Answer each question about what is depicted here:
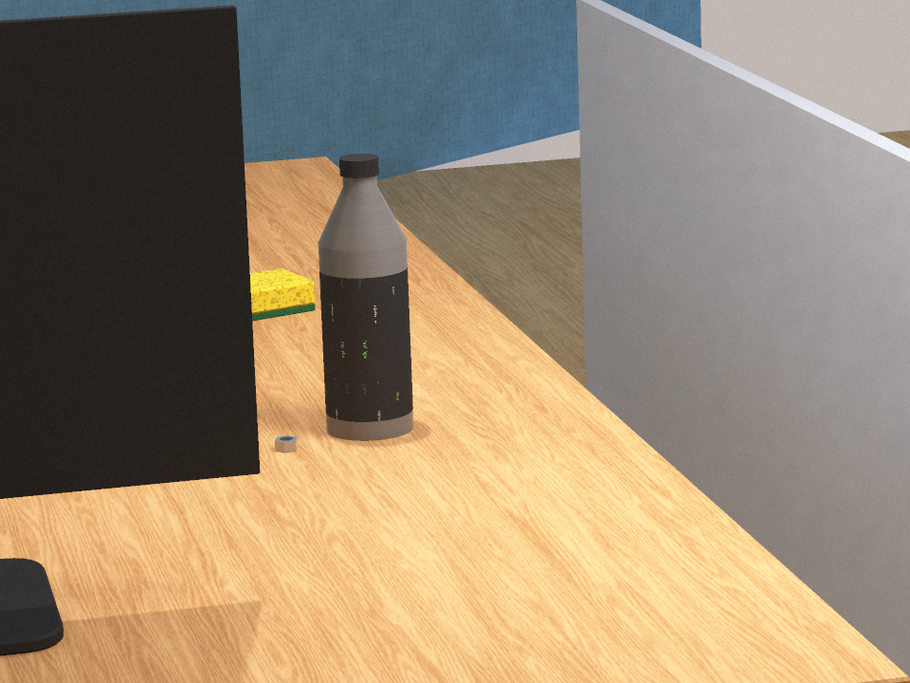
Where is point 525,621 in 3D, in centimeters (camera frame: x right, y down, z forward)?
(4.5, 17.9, 206.0)

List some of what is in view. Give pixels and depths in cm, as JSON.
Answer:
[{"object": "nut", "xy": [286, 444], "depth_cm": 244.5}]

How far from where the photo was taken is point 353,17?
23.297 ft

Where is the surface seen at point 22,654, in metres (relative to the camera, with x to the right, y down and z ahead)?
(-0.273, 0.197, 2.033)

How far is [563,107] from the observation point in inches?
302.36

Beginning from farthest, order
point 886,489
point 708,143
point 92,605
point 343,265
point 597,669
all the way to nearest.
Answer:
point 708,143
point 886,489
point 343,265
point 92,605
point 597,669

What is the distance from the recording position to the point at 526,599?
2101 mm

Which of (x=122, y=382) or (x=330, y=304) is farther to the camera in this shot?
(x=330, y=304)

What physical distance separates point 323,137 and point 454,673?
5.16 meters

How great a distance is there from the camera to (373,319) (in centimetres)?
244.7

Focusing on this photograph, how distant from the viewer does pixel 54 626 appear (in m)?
2.05

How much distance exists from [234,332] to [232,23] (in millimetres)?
202

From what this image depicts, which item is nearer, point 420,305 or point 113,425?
point 113,425

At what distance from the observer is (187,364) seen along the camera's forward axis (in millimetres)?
2095

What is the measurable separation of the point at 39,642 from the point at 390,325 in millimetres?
512

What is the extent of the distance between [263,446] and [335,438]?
5.6 cm

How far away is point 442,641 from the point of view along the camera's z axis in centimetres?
202.9

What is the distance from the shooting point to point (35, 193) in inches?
80.54
